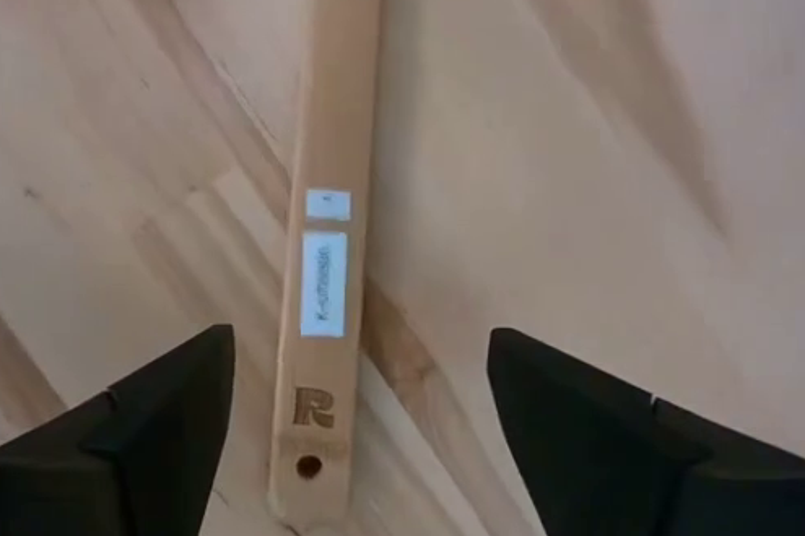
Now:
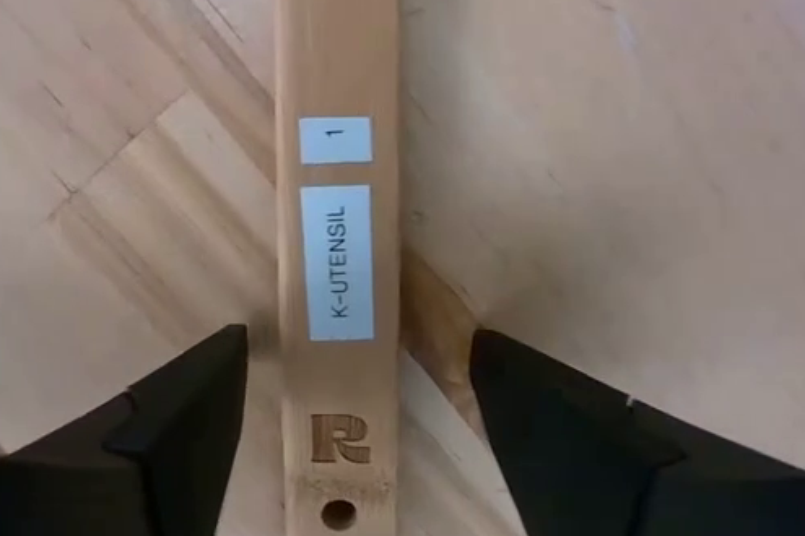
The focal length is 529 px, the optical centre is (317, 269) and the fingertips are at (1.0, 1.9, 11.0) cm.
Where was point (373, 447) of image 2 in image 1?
[336, 416]
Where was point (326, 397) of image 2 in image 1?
[307, 376]
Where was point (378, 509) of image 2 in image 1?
[337, 464]
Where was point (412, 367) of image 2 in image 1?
[367, 364]
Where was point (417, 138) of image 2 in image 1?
[376, 209]
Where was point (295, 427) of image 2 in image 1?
[283, 396]
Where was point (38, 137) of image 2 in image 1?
[133, 186]
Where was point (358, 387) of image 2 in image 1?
[330, 371]
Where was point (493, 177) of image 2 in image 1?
[428, 238]
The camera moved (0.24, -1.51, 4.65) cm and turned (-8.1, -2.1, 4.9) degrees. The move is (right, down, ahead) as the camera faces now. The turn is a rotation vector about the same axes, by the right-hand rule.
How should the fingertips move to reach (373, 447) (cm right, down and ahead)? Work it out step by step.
In image 1: (336, 416)
Lens distortion: small
Corrected for the turn = (336, 416) rotated by (8.1, 2.1, -4.9) degrees = (364, 335)
Parallax in y = 335 - 447 = -112 px
Pixels from centre = 335 - 269 = 66 px
Depth = (focal length * move down - pixels from centre * move ahead) / parallax = (529 * (-1.51) - 66 * 4.65) / (-112) = (-798.79 - 306.9) / (-112) = -1105.69 / (-112) = 9.9 cm
Right of the camera = (x - centre x) * depth / focal length = (373 - 317) * 9.9 / 529 = 1.0 cm
Down from the camera = (y - centre y) * depth / focal length = (447 - 269) * 9.9 / 529 = 3.3 cm
Offset = (right, down, depth) - fingertips = (1.0, 3.3, 9.9) - (1.0, 1.9, 11.0) = (0.0, 1.4, -1.1) cm
Between the fingers? maybe
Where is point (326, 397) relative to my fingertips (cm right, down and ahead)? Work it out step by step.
In image 1: (307, 376)
Lens distortion: small
Corrected for the turn = (307, 376) rotated by (8.1, 2.1, -4.9) degrees = (332, 300)
Parallax in y = 300 - 397 = -97 px
Pixels from centre = 300 - 269 = 31 px
Depth = (focal length * move down - pixels from centre * move ahead) / parallax = (529 * (-1.51) - 31 * 4.65) / (-97) = (-798.79 - 144.15) / (-97) = -942.94 / (-97) = 9.7 cm
Right of the camera = (x - centre x) * depth / focal length = (326 - 317) * 9.7 / 529 = 0.2 cm
Down from the camera = (y - centre y) * depth / focal length = (397 - 269) * 9.7 / 529 = 2.3 cm
Offset = (right, down, depth) - fingertips = (0.2, 2.3, 9.7) - (1.0, 1.9, 11.0) = (-0.8, 0.4, -1.3) cm
Between the fingers? yes
